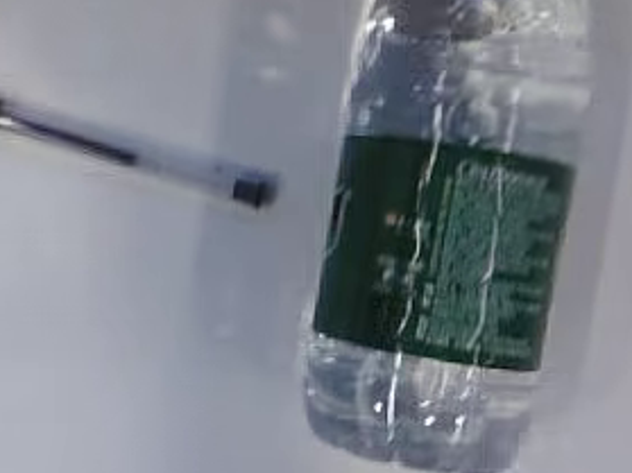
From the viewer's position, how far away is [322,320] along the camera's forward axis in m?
0.29

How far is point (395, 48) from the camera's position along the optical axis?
0.919 feet

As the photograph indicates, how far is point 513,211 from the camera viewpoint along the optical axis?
0.889ft

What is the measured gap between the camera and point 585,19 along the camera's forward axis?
288mm

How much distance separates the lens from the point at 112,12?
33.0 centimetres

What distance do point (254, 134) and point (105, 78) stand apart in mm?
48

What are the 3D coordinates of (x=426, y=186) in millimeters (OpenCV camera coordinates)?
(26, -12, 269)

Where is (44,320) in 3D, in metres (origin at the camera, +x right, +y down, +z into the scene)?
(-0.083, 0.026, 0.334)

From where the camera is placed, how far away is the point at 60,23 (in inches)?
13.04

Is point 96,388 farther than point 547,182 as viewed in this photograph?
Yes

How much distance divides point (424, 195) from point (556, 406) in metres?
0.09

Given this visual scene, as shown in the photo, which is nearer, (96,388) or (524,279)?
(524,279)

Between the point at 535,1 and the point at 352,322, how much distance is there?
90 millimetres

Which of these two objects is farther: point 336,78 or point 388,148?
point 336,78

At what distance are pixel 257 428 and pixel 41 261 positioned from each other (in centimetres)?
8.3

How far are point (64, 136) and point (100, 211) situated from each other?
0.081 ft

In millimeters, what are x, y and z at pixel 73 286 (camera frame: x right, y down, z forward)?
(-74, 15, 333)

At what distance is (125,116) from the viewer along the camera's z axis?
0.33 m

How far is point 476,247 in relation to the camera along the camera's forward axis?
26.9 cm

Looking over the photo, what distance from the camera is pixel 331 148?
32.9cm

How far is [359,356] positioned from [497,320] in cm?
3.4
